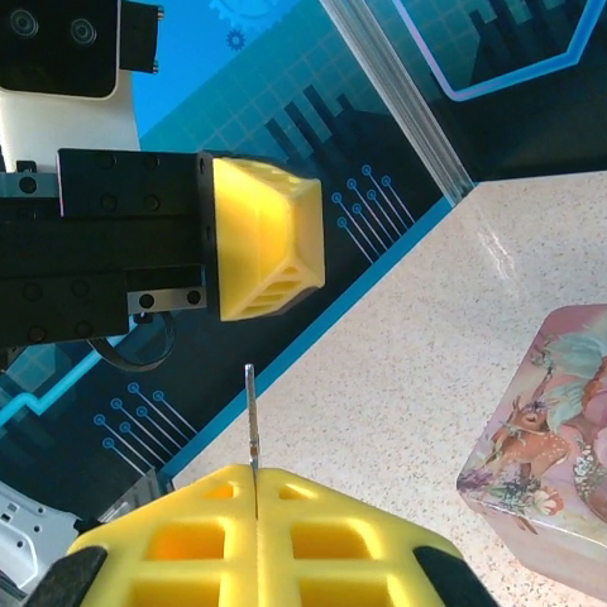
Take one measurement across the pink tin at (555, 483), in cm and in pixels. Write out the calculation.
Actual size: about 18.9 cm
Edges: (555, 310), (555, 579)
Size in the image = 579 - 310 = 269 px
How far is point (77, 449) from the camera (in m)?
0.79
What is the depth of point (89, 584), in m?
0.06
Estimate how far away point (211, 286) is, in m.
0.18
